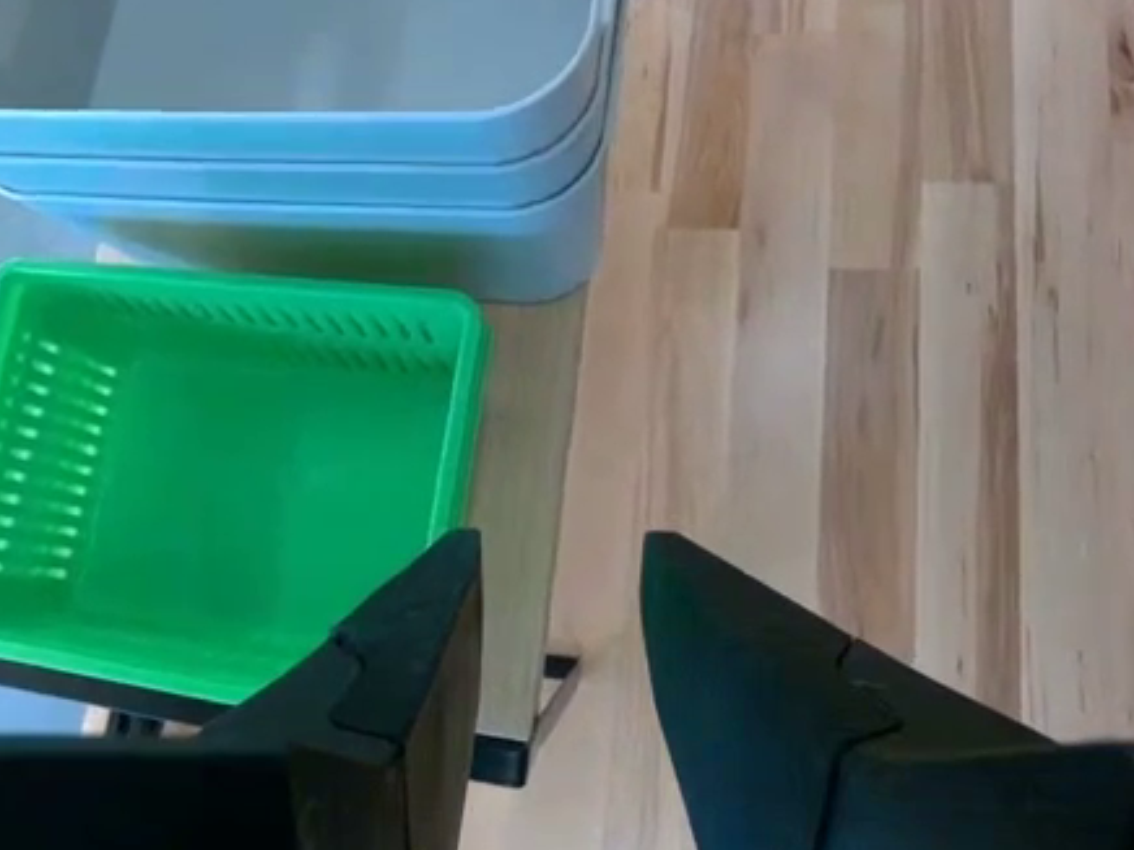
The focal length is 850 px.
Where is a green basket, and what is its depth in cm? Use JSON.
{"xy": [209, 461], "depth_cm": 29.8}
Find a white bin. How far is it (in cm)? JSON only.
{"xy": [243, 55], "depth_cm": 28.8}
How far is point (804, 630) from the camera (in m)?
0.08
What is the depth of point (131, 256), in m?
0.29
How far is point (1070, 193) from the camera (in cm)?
41.7
